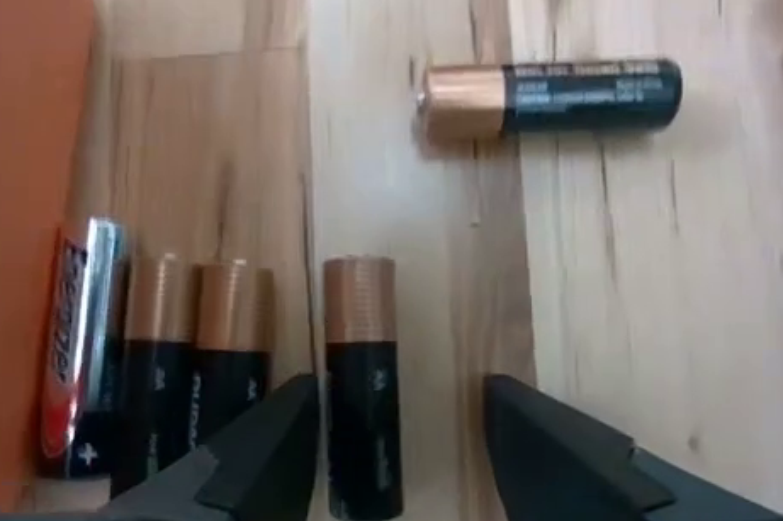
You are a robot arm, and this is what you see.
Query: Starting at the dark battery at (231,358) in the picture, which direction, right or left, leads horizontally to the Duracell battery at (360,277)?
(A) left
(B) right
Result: (B) right
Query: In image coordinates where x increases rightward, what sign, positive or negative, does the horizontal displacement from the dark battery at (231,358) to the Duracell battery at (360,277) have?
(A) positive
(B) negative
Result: (A) positive
